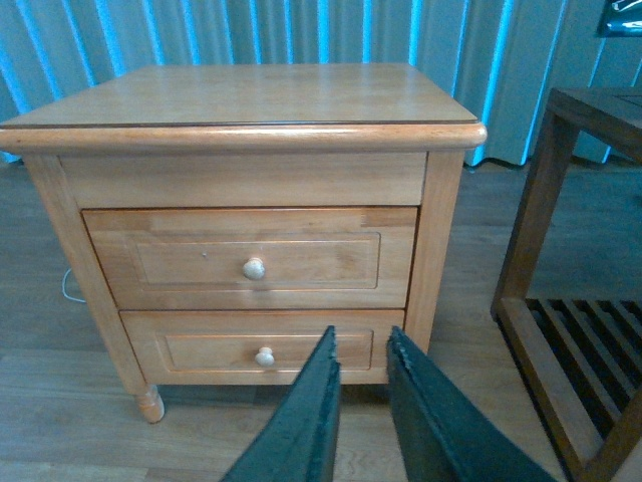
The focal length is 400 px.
Is a rightward sweep from the image centre the one that risks meeting the drawer at 173,258? -> No
Hit the dark wooden slatted stand at 576,346 sideways toward the nearest side edge of the frame. Which way is that, right or left? -> Right
Suppose the lens faces south horizontally: is the drawer at 173,258 more to the east or west of the image centre? -> East
